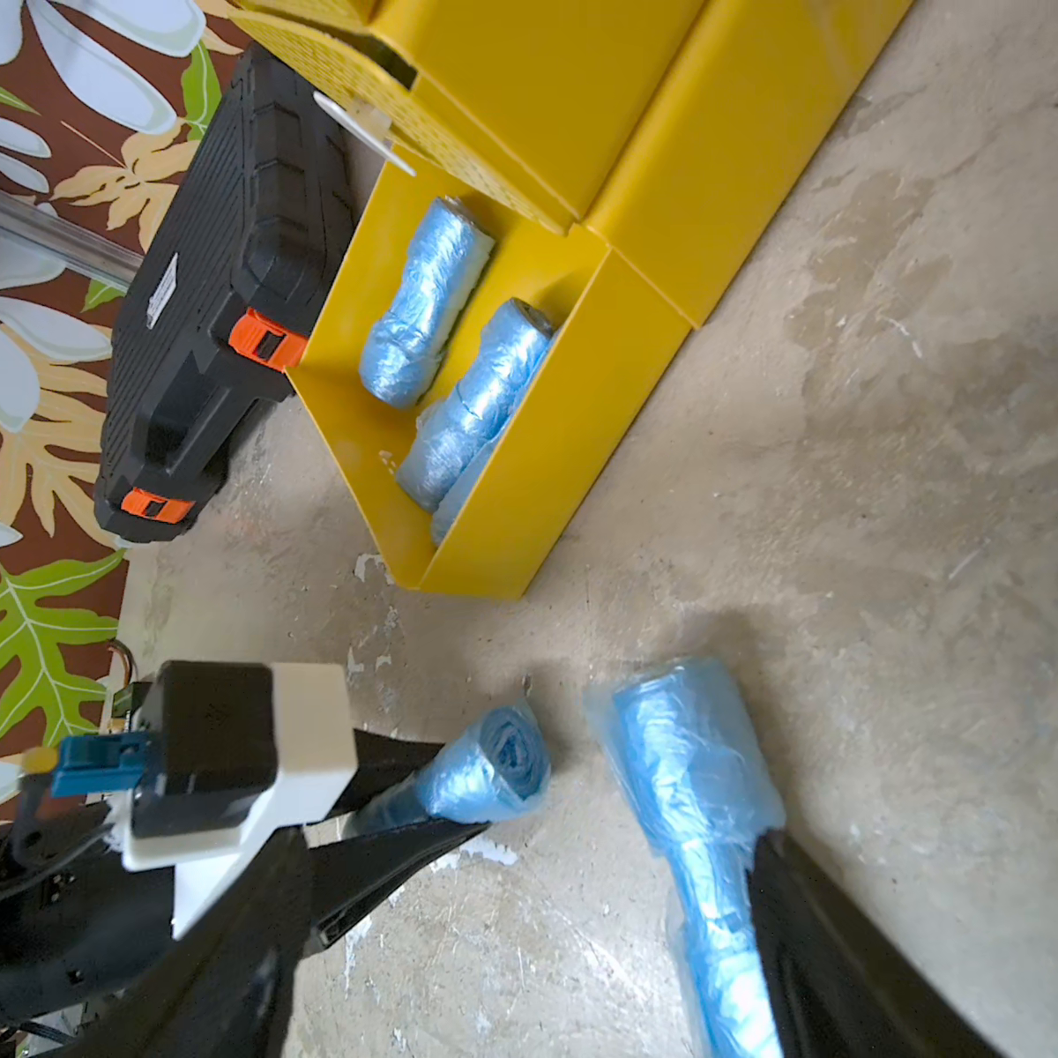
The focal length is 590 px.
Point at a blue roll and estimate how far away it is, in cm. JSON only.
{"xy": [450, 248], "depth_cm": 30.8}
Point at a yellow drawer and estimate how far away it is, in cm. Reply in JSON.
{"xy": [621, 336], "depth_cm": 20.9}
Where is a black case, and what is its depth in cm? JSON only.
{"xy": [250, 244], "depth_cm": 38.8}
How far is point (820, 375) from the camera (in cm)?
20.0
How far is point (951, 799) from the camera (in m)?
0.16
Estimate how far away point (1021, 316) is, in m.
0.17
